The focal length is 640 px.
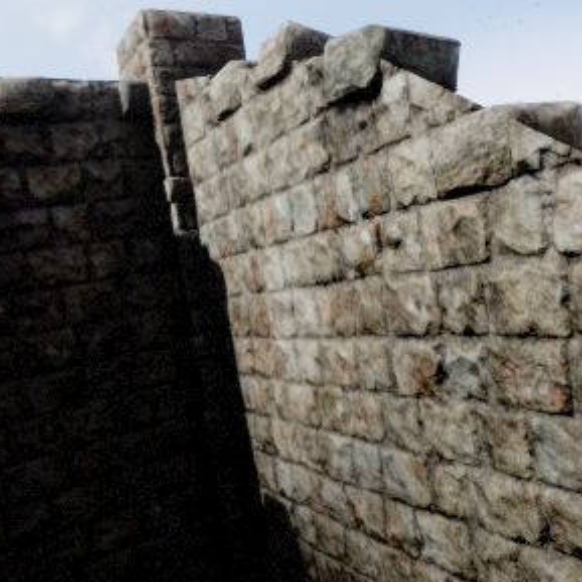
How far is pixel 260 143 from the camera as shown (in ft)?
22.1

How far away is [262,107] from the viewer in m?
6.58

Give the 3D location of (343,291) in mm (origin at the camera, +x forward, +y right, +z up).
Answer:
(5661, 488, -14)

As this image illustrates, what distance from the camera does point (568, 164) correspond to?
11.3 ft

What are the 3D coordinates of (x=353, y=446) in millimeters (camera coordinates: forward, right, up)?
(5855, 599, -1448)

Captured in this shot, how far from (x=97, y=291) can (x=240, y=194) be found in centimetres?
234

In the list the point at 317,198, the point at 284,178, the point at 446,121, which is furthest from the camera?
the point at 284,178

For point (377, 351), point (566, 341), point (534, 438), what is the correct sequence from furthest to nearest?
point (377, 351) > point (534, 438) > point (566, 341)

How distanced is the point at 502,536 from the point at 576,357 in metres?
1.52

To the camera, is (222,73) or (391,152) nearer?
(391,152)

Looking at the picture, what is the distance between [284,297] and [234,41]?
414 cm

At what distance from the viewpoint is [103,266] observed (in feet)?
27.8

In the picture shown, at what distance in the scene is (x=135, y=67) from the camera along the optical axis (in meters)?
9.06

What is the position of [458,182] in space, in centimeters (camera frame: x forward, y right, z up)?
(415, 110, 70)

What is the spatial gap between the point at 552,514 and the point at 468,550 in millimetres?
994

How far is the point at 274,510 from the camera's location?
7.78 metres

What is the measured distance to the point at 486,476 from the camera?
428cm

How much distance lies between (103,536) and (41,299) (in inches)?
118

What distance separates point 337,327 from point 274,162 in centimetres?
179

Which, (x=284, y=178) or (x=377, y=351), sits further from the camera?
(x=284, y=178)

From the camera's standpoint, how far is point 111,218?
8546 mm

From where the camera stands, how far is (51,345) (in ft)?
26.7

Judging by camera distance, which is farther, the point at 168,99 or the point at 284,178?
the point at 168,99
